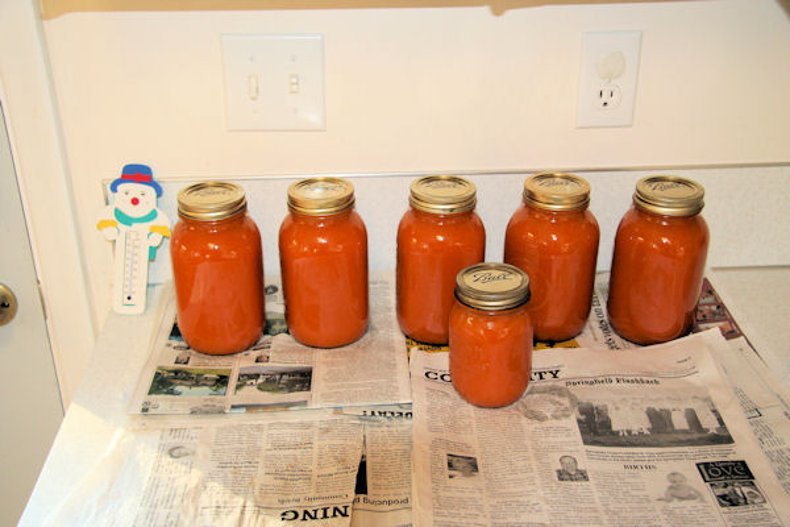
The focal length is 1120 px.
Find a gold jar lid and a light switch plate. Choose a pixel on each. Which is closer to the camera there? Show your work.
Gold jar lid: pixel (493, 286), depth ≈ 113.5 cm
Light switch plate: pixel (274, 82), depth ≈ 127.8 cm
Compare the depths: 113.5 < 127.8
Answer: gold jar lid
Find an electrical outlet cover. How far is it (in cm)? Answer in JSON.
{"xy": [608, 78], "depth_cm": 129.5}
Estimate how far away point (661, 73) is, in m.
1.300
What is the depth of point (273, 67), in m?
1.271
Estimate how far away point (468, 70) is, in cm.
128.7
